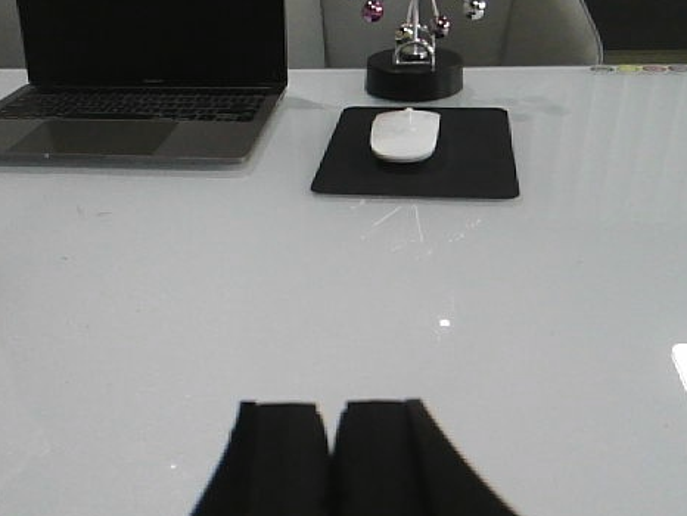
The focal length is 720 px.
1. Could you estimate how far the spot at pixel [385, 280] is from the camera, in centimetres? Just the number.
46.2
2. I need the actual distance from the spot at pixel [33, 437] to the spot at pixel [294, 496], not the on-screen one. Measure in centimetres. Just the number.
30.2
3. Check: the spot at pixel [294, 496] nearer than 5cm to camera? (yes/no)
no
